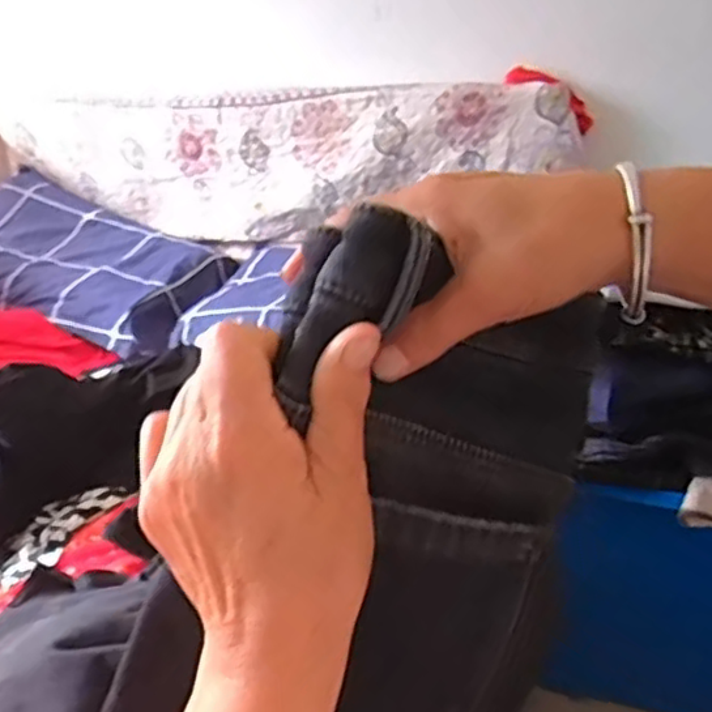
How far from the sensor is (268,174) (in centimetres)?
161.3

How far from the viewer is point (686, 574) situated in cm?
108.6

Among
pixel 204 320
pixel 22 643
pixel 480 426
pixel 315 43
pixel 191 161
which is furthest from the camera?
pixel 315 43

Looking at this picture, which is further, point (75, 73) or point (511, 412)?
point (75, 73)

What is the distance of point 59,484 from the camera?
1035 mm

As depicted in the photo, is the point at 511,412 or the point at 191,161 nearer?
the point at 511,412

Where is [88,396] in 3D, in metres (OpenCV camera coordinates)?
(-0.382, 0.059, 1.137)

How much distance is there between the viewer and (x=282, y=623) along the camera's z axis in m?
0.26

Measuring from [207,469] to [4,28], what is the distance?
2.08 metres

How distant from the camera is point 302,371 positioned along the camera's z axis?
0.910 ft

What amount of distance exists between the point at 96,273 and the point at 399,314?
1.41m

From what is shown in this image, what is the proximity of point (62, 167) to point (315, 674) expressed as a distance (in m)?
1.75

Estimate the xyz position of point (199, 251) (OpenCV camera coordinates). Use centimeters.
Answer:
(-32.0, -21.3, 163.3)

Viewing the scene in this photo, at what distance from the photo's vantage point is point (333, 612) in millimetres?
267

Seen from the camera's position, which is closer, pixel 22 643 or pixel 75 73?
pixel 22 643

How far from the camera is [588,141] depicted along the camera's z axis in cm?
138.5

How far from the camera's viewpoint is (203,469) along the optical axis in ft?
0.87

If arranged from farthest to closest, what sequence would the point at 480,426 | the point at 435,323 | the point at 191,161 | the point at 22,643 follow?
1. the point at 191,161
2. the point at 22,643
3. the point at 480,426
4. the point at 435,323

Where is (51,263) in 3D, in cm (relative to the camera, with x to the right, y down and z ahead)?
(-62.2, -18.8, 164.1)

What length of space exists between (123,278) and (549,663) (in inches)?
41.62

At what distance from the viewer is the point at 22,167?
184.6 centimetres

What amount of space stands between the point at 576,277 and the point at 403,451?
0.10 meters

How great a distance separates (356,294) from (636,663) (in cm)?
114.8
